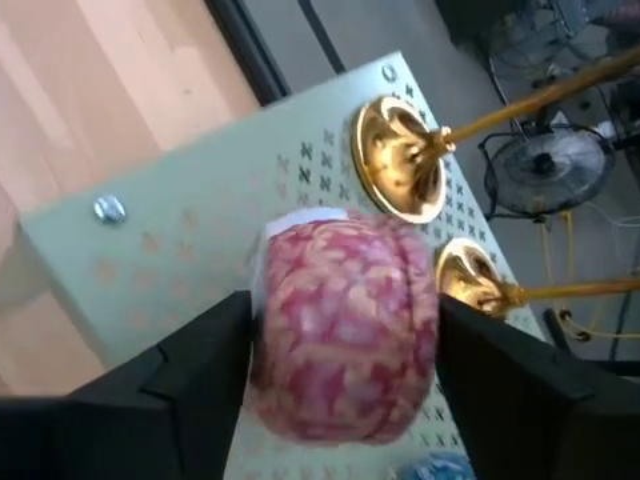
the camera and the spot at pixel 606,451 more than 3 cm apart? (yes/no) yes
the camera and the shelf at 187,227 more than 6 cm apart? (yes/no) yes
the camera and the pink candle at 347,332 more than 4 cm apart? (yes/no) yes
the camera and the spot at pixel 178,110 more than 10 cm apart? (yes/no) yes
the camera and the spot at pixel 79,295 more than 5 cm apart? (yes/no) yes
